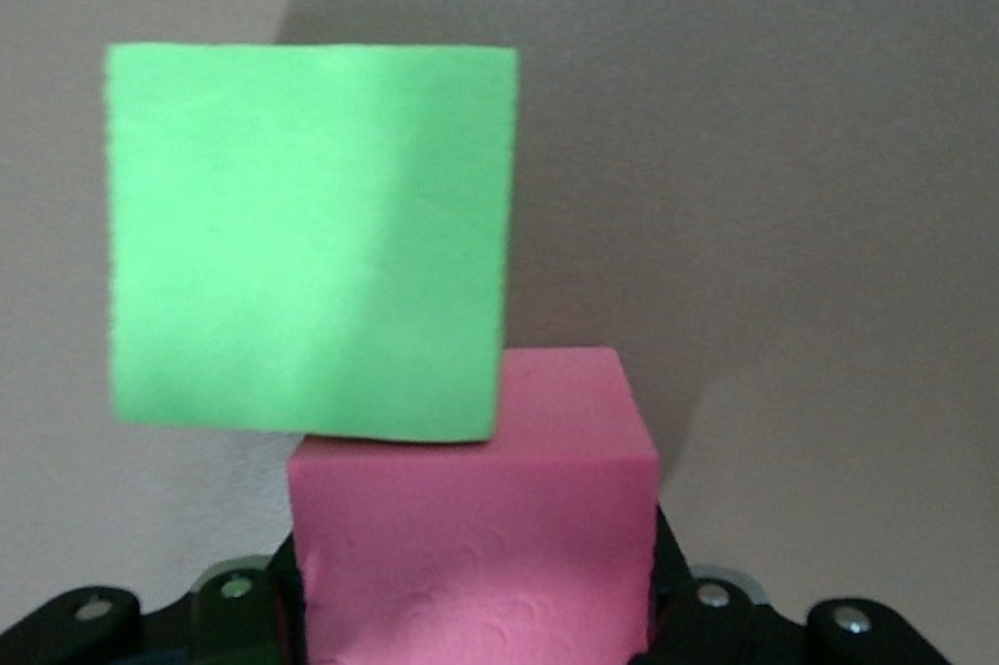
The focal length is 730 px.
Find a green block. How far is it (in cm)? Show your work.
Pixel: (310, 194)
Endpoints: (111, 239), (505, 244)
Size in pixels = sqrt((505 - 111)**2 + (244 - 239)**2) = 394 px
Actual size ~ 6.0 cm
Distance from the camera = focal length * actual size / size in pixels = 730 * 6.0 / 394 = 11.1 cm
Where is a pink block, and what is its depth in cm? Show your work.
Pixel: (477, 575)
Endpoints: (294, 530), (653, 530)
Size in pixels = 653 - 294 = 359 px
Actual size ~ 5.8 cm
Distance from the camera = focal length * actual size / size in pixels = 730 * 5.8 / 359 = 11.8 cm
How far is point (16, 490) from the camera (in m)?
0.18
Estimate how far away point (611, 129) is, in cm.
16.7
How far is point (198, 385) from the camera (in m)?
0.11
